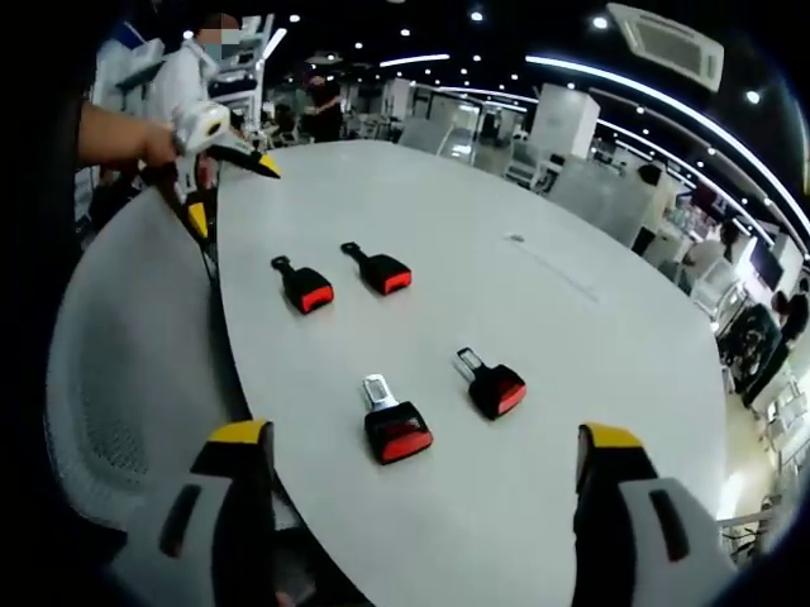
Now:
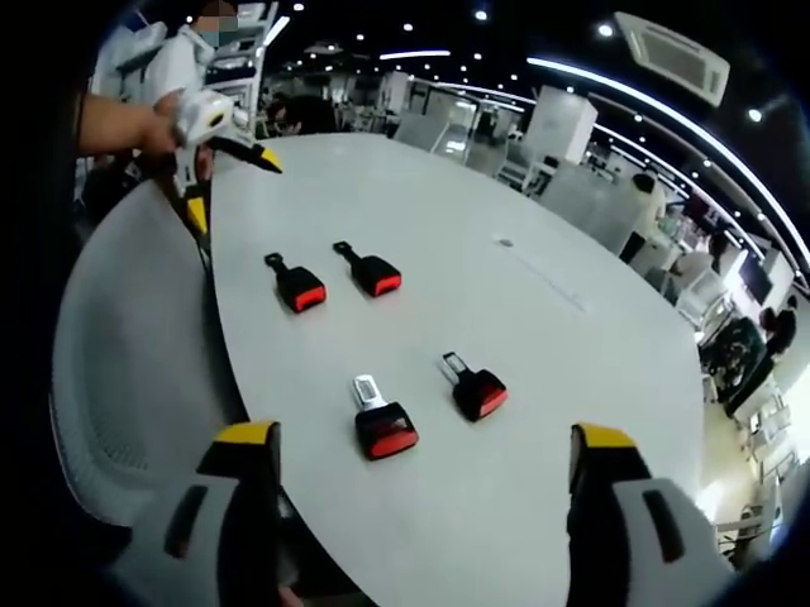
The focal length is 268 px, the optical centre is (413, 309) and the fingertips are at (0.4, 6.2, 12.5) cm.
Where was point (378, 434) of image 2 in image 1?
[389, 436]
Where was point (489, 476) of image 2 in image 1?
[509, 476]
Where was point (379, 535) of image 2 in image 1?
[393, 542]
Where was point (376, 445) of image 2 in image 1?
[388, 448]
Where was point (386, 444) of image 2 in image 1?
[399, 446]
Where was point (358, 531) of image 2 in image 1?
[371, 539]
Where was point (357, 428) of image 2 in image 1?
[367, 429]
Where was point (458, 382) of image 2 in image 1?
[474, 379]
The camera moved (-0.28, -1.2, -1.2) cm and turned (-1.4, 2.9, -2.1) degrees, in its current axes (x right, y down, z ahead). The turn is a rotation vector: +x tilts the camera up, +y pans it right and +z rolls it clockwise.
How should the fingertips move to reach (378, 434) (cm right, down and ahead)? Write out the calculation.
Match in image 1: (389, 436)
Lens distortion: small
With the camera's turn undone = (389, 436) rotated by (1.4, -2.9, 2.1) degrees = (371, 428)
Parallax in x = 371 - 378 = -7 px, too small to triangulate
Depth ≈ 21.6 cm
Right of the camera ≈ -3.1 cm
Down from the camera ≈ 11.1 cm
From the fingertips = (right, down, depth) - fingertips = (-3.1, 11.1, 21.6) - (0.4, 6.2, 12.5) = (-3.5, 4.9, 9.1) cm
Would the fingertips close on that exact spot? no
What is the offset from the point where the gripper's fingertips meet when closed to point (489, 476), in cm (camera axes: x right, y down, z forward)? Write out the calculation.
Match in image 1: (509, 476)
Lens distortion: too large to triangulate
Depth ≈ 22.3 cm
Right of the camera ≈ 7.6 cm
Down from the camera ≈ 16.8 cm
From the fingertips = (right, down, depth) - fingertips = (7.6, 16.8, 22.3) - (0.4, 6.2, 12.5) = (7.2, 10.6, 9.8) cm
Would the fingertips close on that exact spot? no
